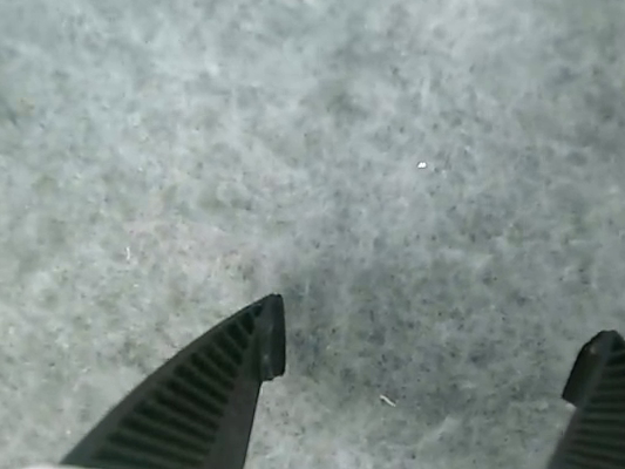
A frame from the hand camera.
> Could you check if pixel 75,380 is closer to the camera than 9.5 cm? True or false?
False
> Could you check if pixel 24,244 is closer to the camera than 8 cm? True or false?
False
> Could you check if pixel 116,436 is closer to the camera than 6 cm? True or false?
False
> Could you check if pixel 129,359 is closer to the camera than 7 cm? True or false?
False
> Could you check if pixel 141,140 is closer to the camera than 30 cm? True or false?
True
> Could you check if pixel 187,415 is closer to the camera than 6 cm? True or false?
False
